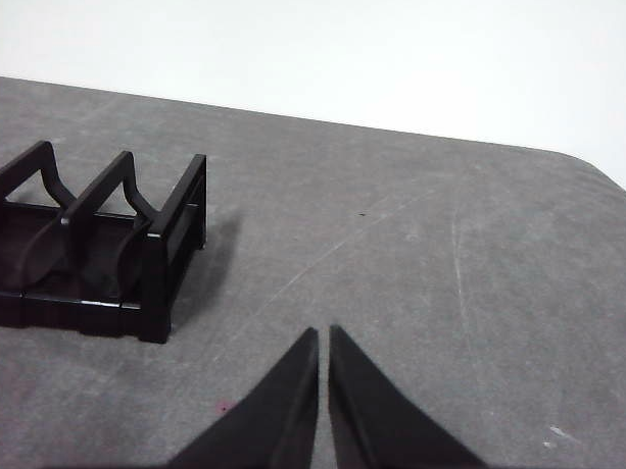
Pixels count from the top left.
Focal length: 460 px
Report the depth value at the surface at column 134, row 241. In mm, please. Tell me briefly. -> Maybe 334 millimetres.
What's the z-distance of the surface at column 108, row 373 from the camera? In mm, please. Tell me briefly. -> Roughly 262 millimetres.
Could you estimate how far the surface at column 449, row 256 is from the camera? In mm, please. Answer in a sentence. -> The depth is 416 millimetres.
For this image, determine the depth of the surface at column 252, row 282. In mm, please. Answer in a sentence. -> That's 348 millimetres.
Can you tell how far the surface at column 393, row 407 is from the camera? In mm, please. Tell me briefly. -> 80 millimetres.
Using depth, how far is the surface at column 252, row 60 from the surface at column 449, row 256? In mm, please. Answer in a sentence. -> It's about 419 millimetres.
